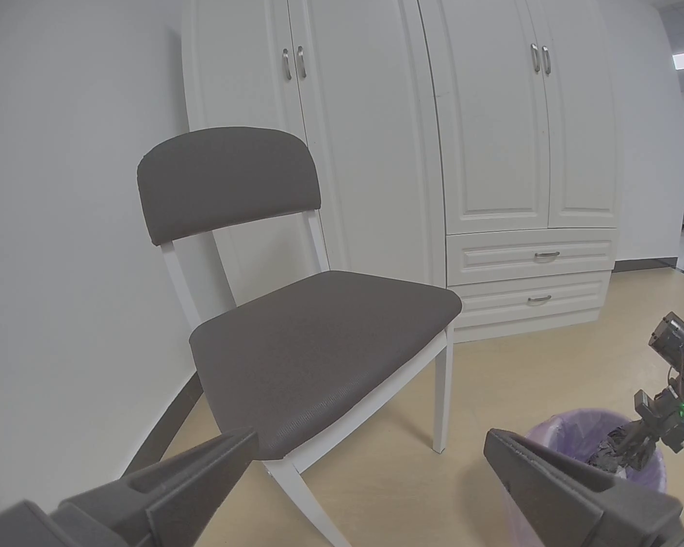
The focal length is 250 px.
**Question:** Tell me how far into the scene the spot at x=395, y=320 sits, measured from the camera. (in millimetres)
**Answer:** about 337 millimetres

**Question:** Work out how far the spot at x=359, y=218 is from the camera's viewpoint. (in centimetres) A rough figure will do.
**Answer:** about 81 centimetres

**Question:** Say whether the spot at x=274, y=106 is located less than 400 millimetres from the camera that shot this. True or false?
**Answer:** false

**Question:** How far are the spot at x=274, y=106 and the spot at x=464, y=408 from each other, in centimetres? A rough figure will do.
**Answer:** about 109 centimetres

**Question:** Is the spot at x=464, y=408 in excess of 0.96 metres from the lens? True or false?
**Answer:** false

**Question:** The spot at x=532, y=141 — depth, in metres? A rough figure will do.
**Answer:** about 0.65 metres

